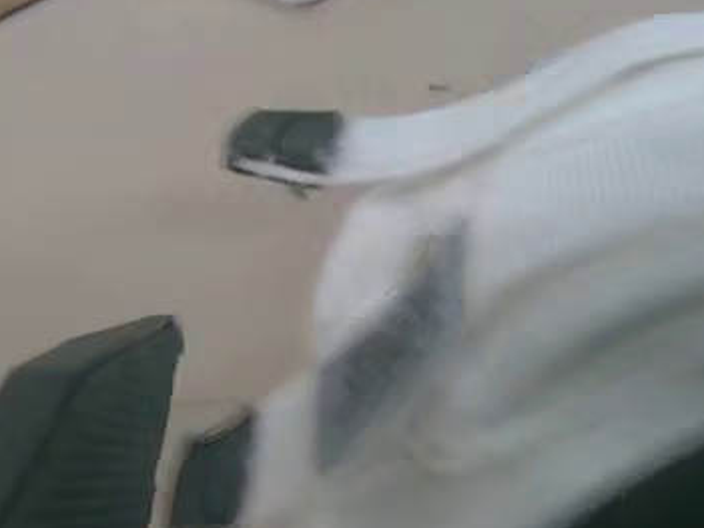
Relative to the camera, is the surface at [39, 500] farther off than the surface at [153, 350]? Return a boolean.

False

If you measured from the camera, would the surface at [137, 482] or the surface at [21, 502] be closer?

The surface at [21, 502]

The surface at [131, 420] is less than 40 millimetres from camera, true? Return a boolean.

False

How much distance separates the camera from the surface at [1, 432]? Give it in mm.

70 millimetres

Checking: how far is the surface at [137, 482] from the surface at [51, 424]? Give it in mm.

17 millimetres

